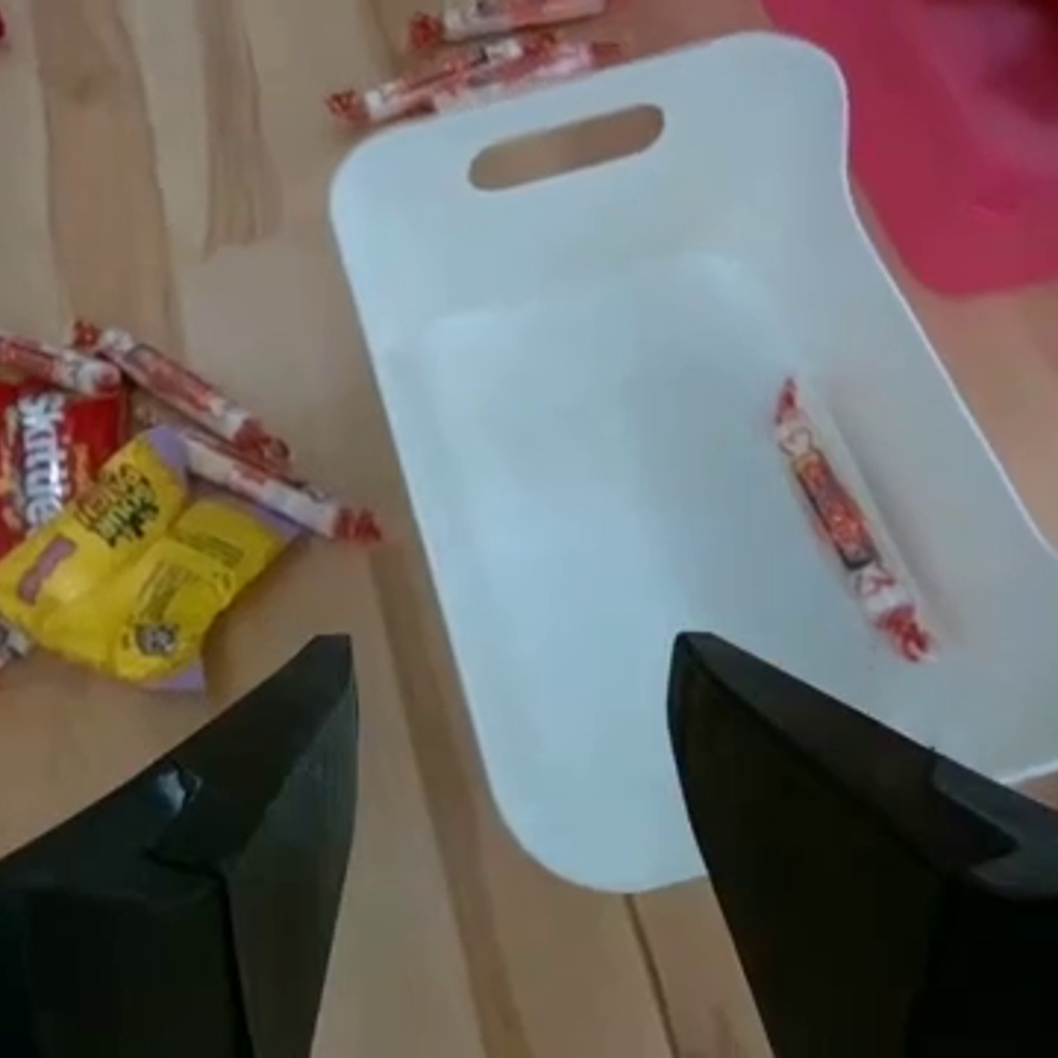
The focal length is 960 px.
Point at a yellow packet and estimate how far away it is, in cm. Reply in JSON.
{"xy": [130, 504], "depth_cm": 27.7}
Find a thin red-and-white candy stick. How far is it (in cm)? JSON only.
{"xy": [163, 377], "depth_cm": 30.9}
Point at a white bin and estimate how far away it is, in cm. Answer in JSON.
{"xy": [601, 304], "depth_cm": 31.4}
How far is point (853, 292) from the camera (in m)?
0.263
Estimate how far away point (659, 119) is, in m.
0.292
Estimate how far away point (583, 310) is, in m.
0.314
